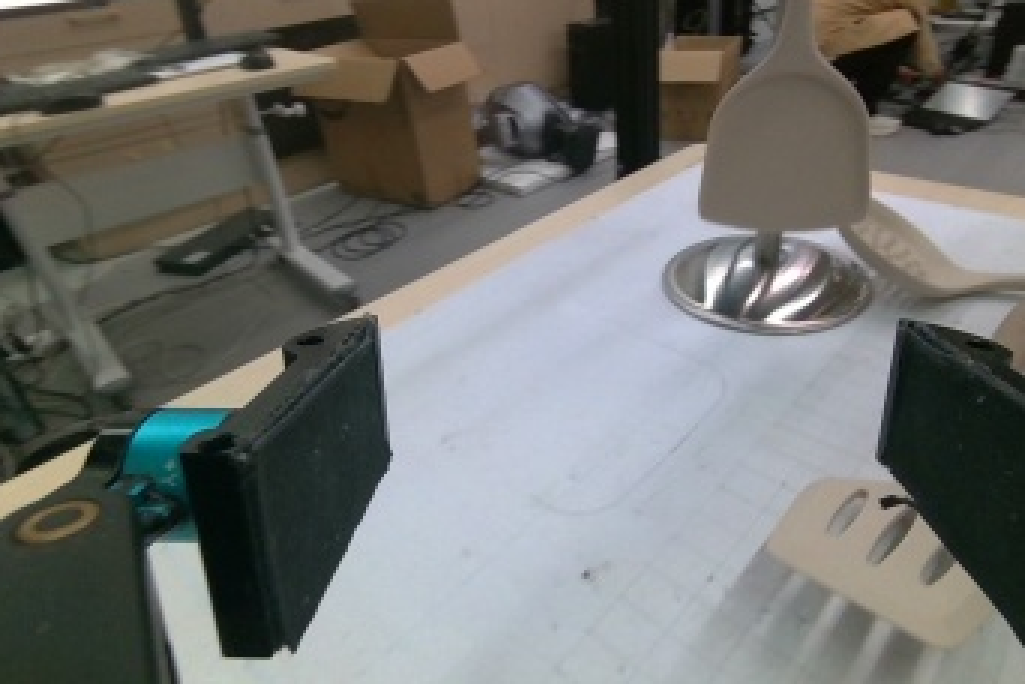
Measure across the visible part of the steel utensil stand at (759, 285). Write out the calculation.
Actual span ≈ 14.4 cm
Edge pixels: (663, 285), (867, 285)
Span in the image = 867 − 663 = 204 px
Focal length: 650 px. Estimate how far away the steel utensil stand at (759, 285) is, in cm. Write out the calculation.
Depth = focal length × actual span ÷ span in the image = 650 × 14.4 ÷ 204 = 45.9 cm
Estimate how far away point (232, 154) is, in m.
1.80
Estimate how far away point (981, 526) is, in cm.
7.3
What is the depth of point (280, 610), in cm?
6.6
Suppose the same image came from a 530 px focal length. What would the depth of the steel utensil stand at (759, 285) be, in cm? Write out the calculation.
Depth = focal length × actual span ÷ span in the image = 530 × 14.4 ÷ 204 = 37.4 cm
